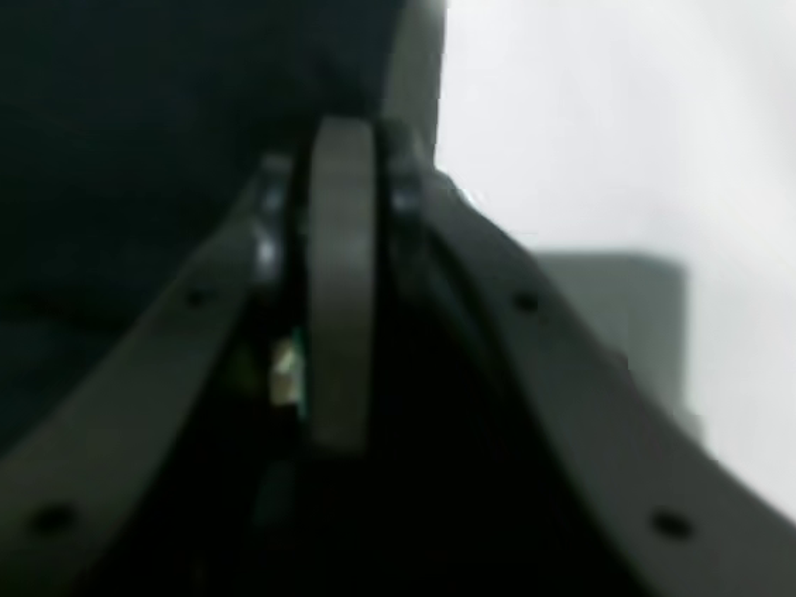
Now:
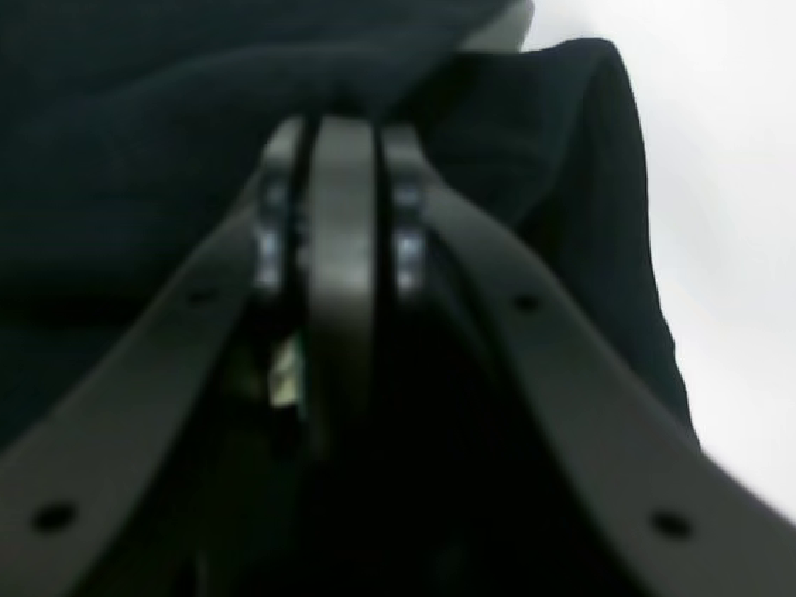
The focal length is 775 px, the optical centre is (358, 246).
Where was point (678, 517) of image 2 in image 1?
on the gripper
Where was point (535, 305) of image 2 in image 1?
on the gripper
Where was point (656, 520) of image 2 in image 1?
on the gripper
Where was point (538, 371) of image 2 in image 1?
on the gripper
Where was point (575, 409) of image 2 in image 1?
on the gripper
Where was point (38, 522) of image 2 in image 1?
on the gripper
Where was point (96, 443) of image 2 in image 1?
on the gripper
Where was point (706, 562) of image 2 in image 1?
on the gripper
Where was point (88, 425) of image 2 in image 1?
on the gripper
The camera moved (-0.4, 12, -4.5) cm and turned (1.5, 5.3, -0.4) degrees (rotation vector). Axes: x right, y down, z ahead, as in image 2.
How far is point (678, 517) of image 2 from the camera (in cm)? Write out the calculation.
In image 1: it moves with the camera, so can't triangulate
Depth by eye ≈ 5.8 cm
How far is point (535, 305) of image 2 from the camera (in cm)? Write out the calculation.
In image 1: it moves with the camera, so can't triangulate
Depth by eye ≈ 8.6 cm
